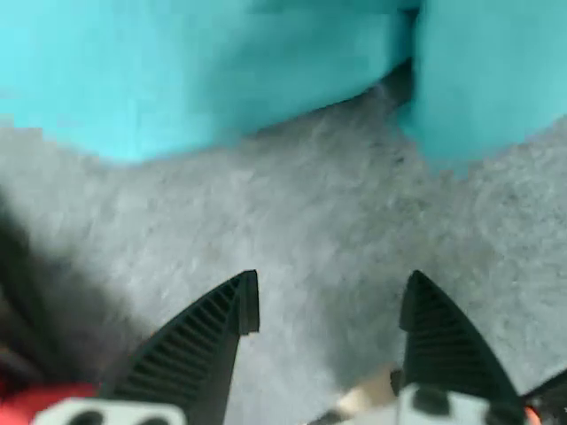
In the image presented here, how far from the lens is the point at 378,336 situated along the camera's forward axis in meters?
0.181

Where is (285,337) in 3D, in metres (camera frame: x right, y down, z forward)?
(0.004, 0.057, 0.180)

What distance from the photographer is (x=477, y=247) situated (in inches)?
7.04

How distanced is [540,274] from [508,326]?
3.0 centimetres

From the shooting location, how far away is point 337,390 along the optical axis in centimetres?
19.0

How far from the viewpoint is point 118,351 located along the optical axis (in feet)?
0.605

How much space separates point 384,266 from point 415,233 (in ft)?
0.065

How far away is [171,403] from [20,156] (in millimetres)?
125

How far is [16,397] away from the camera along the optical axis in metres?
0.138

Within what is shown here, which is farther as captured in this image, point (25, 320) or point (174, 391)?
point (25, 320)

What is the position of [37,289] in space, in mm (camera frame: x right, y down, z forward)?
(-97, 32, 166)

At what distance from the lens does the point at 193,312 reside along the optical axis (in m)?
0.110

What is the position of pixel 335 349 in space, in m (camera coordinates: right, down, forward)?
(0.027, 0.063, 0.182)

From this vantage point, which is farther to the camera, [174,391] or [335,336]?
[335,336]

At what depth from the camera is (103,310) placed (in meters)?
0.181

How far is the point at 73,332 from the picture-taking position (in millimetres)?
179

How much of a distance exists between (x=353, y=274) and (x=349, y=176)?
1.68 inches

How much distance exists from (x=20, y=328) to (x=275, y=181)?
0.111 metres

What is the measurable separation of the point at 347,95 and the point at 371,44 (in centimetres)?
1.9

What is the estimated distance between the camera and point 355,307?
177mm
